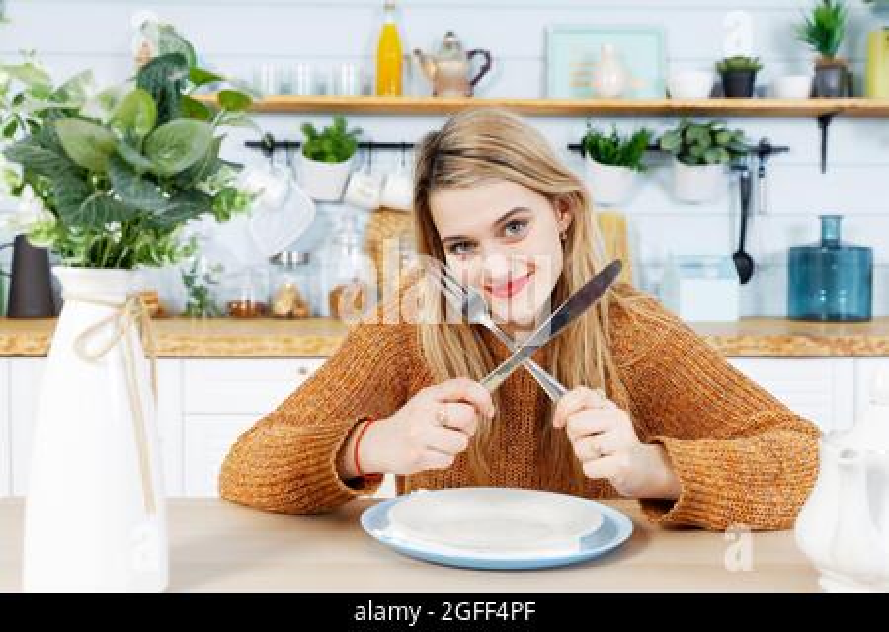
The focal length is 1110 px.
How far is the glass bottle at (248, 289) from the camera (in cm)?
304.9
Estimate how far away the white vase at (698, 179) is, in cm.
303.3
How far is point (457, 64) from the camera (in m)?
2.949
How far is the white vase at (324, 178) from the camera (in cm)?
300.6
